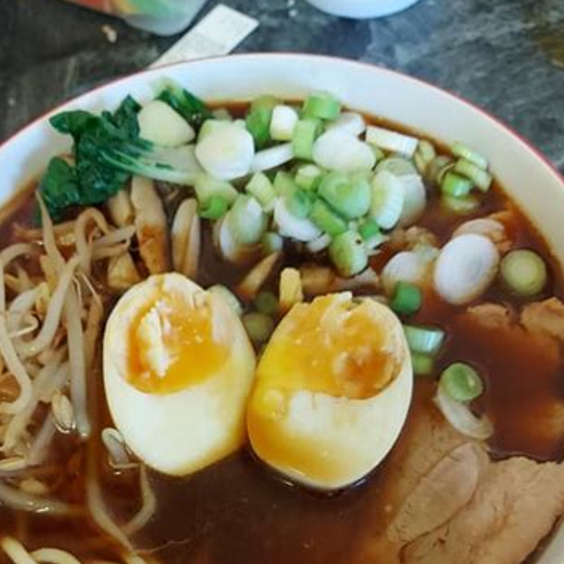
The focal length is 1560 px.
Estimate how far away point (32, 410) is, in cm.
42.3
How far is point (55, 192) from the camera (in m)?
0.451
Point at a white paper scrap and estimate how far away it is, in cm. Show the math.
Pixel: (211, 36)
Edges: (151, 65), (251, 16)
Apparent size = √((251 - 151)² + (65 - 16)²) = 111 px
True size ≈ 3.8 cm
Depth = focal length · true size / apparent size = 1560 · 3.8 / 111 = 53.4 cm
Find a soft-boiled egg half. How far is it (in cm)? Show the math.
Pixel: (177, 373)
Edges: (163, 273), (190, 473)
Apparent size = √((190 - 163)² + (473 - 273)²) = 202 px
True size ≈ 5.2 cm
Depth = focal length · true size / apparent size = 1560 · 5.2 / 202 = 40.2 cm
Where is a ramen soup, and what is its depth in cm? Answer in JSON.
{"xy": [249, 400], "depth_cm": 41.4}
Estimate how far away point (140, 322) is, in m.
0.406
